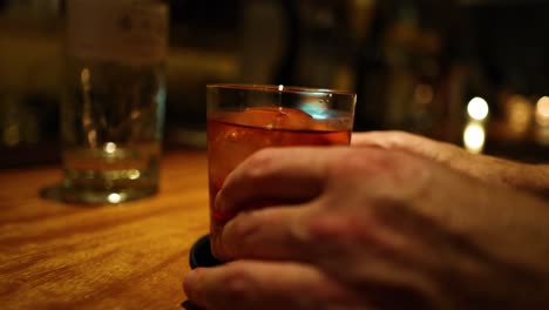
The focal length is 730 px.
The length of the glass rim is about 83 mm.
